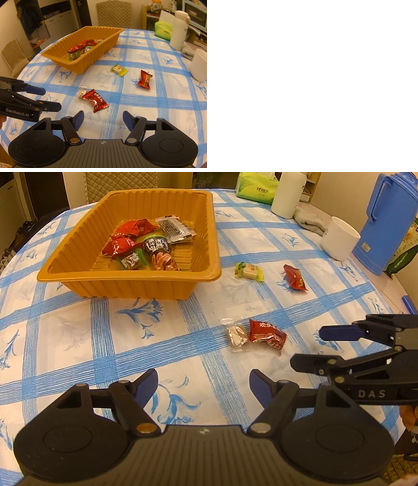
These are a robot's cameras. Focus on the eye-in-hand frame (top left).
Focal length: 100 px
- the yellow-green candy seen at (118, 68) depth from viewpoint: 25.4 cm
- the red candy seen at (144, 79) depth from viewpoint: 21.3 cm
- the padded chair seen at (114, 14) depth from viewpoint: 86.8 cm
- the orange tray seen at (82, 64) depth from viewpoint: 24.5 cm
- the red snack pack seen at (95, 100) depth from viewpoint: 20.1 cm
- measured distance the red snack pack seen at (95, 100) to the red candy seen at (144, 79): 12.4 cm
